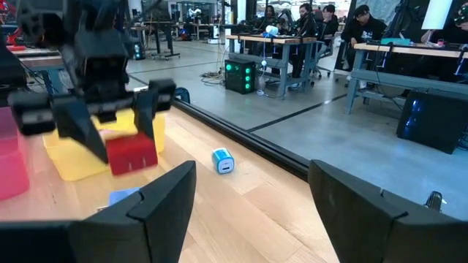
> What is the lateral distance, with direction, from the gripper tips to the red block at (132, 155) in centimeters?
Around 11.4 cm left.
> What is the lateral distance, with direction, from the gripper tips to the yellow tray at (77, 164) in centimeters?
Around 25.7 cm left.
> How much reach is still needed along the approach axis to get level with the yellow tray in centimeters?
Roughly 23.3 cm.
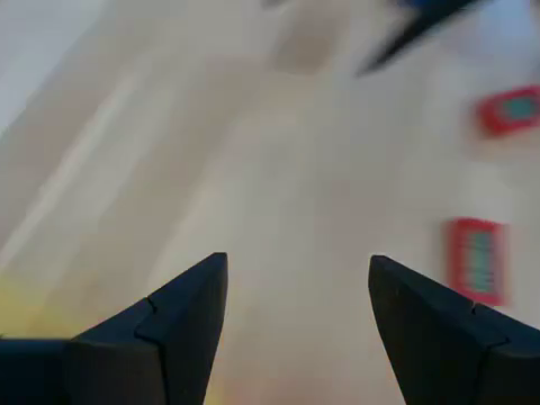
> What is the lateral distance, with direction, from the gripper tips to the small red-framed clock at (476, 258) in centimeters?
Around 15.0 cm right.
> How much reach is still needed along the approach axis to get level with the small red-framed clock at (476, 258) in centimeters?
Roughly 14.6 cm.
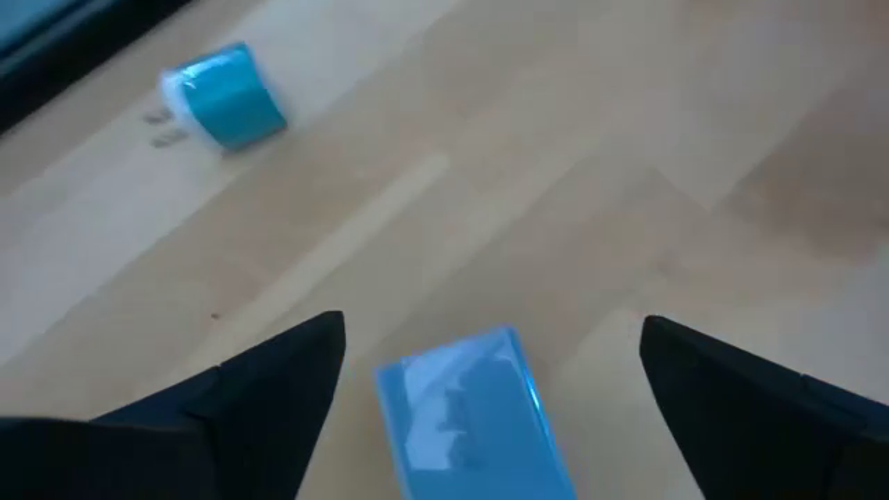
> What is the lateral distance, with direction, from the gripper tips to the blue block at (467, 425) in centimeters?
Around 0.5 cm left.
